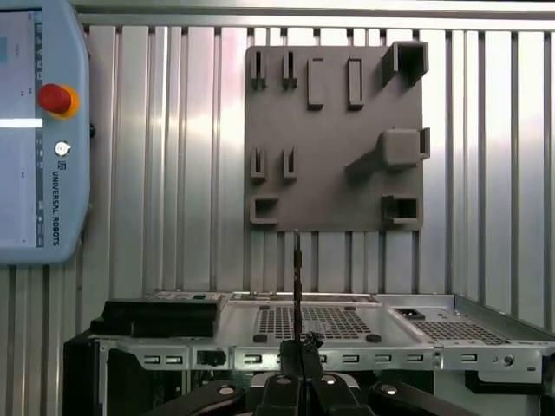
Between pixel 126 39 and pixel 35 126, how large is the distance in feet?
0.474

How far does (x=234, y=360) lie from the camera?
232 mm

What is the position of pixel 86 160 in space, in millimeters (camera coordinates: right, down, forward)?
(-202, -55, 363)

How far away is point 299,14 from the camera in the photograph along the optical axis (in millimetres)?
412

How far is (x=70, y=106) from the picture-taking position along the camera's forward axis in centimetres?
35.6

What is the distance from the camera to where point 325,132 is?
398 mm

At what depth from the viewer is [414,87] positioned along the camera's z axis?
0.400m

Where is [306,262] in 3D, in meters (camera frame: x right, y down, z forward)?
(0.035, 0.058, 0.401)

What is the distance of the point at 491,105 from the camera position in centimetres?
40.5

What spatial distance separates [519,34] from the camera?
40.7cm

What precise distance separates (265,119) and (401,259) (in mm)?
228

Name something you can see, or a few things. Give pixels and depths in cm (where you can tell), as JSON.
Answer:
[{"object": "ram", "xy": [297, 277]}, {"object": "grey tray", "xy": [335, 129], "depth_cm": 39.7}, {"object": "teach pendant", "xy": [35, 129], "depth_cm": 36.6}]

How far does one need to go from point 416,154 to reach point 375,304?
0.158 metres

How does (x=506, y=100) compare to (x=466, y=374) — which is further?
(x=506, y=100)

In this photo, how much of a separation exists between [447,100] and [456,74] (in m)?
0.033

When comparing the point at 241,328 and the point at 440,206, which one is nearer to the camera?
the point at 241,328

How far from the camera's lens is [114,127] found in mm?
406
